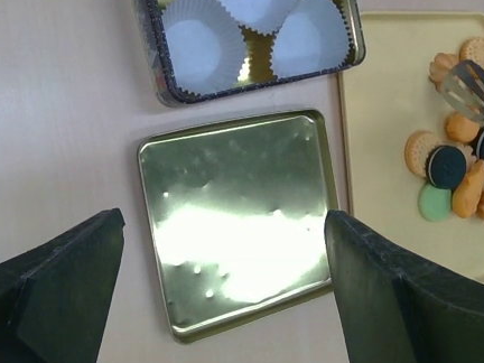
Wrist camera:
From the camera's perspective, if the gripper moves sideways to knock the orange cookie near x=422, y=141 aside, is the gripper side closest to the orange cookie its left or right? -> Right
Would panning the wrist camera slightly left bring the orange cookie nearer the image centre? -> No
